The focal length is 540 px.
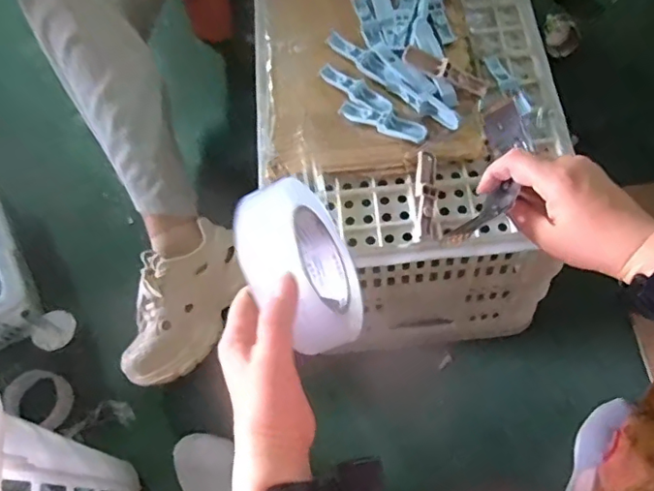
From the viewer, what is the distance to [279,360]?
1.077 ft

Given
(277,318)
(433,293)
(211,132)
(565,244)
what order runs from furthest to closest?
(211,132)
(433,293)
(565,244)
(277,318)

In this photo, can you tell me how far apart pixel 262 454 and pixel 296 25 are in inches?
21.73

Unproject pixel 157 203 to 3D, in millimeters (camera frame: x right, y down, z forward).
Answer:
(-229, -53, 789)

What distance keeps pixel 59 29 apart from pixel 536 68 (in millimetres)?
604

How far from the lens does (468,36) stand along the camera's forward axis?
0.68 m

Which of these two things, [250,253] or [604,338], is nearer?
[250,253]

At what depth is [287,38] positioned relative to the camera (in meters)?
0.69

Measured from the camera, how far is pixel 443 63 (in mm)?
613

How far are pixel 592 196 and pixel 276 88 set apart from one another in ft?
1.36

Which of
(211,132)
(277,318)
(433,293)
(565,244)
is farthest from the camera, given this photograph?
(211,132)

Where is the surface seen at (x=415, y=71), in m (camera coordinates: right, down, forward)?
(0.103, -0.193, 0.624)

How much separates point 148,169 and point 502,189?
0.54 m

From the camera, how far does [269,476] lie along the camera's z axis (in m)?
0.32

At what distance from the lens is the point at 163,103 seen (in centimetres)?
84.5

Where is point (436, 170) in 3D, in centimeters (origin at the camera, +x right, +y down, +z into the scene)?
(12.3, -8.0, 59.5)

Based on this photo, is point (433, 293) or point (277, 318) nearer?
point (277, 318)

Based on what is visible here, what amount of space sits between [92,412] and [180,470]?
17.9cm

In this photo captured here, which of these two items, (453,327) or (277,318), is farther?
(453,327)

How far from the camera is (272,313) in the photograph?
0.33m

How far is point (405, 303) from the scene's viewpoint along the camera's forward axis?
0.76 m

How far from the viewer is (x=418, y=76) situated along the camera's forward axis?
2.047 ft

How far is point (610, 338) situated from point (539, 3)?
76.2 centimetres
